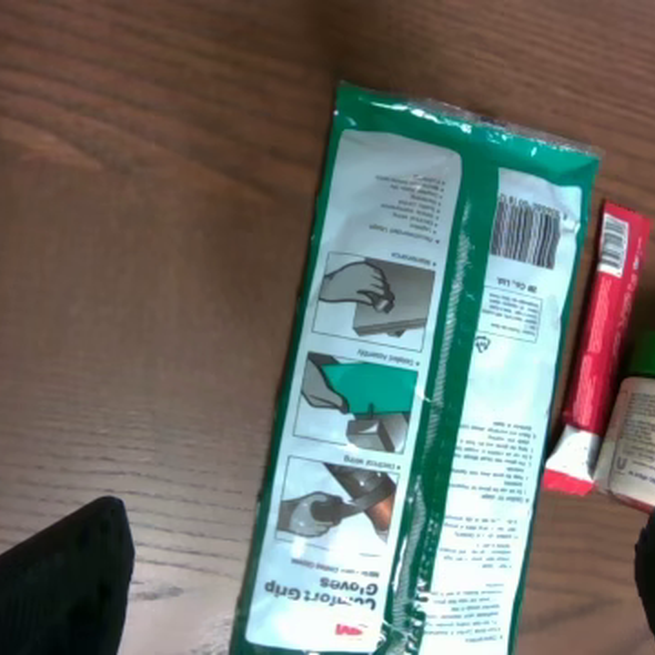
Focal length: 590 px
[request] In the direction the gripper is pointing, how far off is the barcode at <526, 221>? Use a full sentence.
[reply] Depth-wise, along the approach, the barcode at <526, 221> lies in front of the fingers by 21.7 cm.
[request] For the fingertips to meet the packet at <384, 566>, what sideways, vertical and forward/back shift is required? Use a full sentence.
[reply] The move that takes the tool tip to the packet at <384, 566>, in its own frame, is 0.3 cm left, 14.5 cm down and 12.4 cm forward.
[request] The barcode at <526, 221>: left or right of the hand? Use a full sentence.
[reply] In this image, the barcode at <526, 221> sits on the gripper's right.
